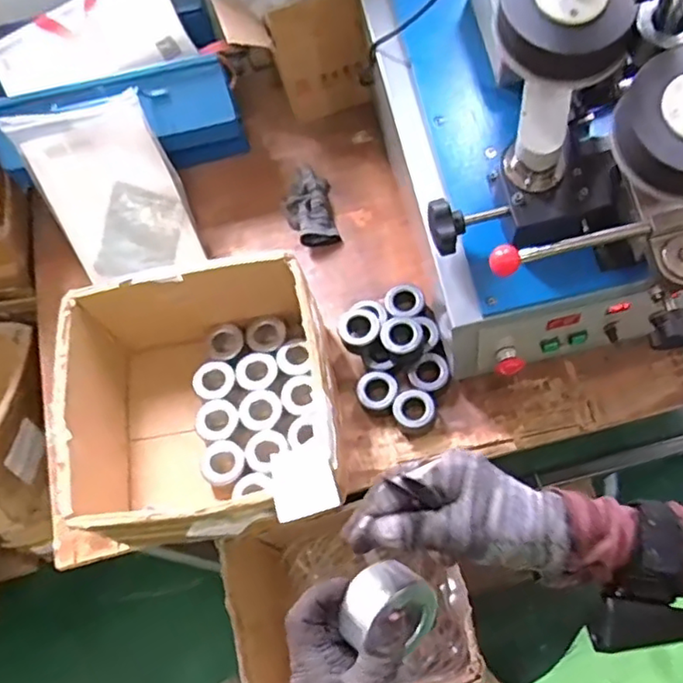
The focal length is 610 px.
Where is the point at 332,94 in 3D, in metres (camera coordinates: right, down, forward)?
(-0.005, -0.410, 1.122)

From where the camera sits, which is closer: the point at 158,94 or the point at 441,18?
the point at 441,18

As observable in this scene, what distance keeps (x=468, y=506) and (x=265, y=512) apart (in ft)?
1.488

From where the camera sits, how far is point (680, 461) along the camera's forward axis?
144.1cm

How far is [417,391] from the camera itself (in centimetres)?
87.8

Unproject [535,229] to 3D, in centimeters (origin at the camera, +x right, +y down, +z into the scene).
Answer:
(23.2, -13.0, 72.2)

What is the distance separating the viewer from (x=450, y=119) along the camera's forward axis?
0.860 metres

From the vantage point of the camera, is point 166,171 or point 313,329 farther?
point 166,171

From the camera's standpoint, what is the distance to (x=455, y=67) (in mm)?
876

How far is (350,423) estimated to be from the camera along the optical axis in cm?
90.6

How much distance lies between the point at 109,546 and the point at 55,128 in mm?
595

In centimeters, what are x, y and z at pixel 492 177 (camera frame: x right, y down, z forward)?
(19.9, -20.7, 80.6)

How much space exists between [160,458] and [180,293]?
0.250 metres

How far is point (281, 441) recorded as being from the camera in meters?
0.869

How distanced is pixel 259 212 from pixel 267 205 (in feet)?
0.060

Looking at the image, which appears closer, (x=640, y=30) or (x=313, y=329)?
(x=640, y=30)

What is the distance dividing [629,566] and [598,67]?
1.683 feet

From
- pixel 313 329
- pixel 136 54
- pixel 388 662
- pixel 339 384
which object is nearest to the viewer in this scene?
pixel 388 662

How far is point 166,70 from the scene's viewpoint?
1.001 m

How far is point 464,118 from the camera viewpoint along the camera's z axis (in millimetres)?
860

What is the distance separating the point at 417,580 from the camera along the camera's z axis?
39.9 centimetres

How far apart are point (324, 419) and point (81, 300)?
0.365 metres

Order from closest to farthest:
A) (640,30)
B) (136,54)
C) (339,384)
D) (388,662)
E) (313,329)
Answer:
(388,662) → (640,30) → (313,329) → (339,384) → (136,54)
